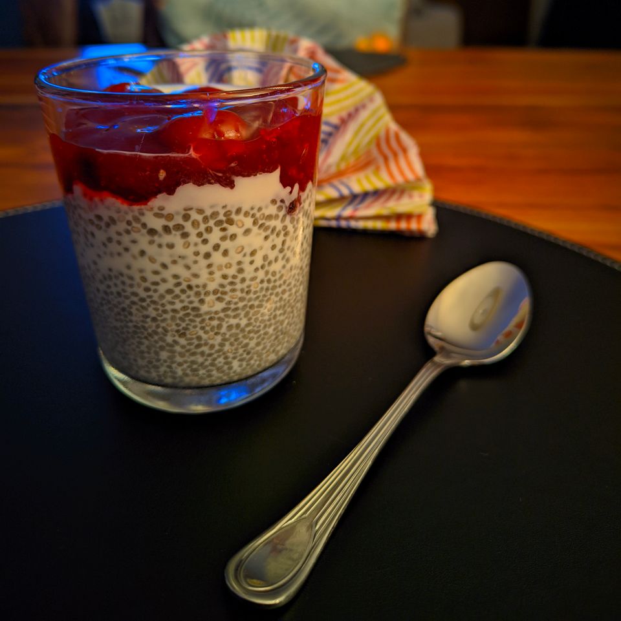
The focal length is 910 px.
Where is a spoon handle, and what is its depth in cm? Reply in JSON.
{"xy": [316, 512], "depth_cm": 23.7}
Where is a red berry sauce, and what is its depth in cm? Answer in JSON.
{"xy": [182, 145], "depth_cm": 23.2}
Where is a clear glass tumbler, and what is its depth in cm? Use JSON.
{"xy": [191, 214], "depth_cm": 24.0}
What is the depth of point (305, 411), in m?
0.278
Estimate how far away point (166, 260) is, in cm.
24.6
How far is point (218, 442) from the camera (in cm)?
26.4
